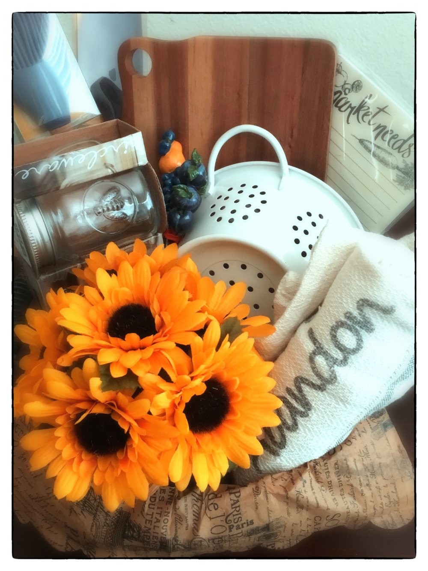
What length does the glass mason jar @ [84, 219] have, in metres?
My estimate is 0.156 m.
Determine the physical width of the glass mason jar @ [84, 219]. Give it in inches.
The glass mason jar @ [84, 219]: about 2.9 in.
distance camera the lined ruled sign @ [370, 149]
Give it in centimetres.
60.8 cm.
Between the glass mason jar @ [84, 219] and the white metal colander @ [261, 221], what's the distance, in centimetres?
Best guess: 18.3 cm.
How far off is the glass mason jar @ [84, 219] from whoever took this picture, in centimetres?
61.5 cm from the camera.
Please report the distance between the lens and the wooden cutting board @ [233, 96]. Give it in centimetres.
61.6 cm or so.
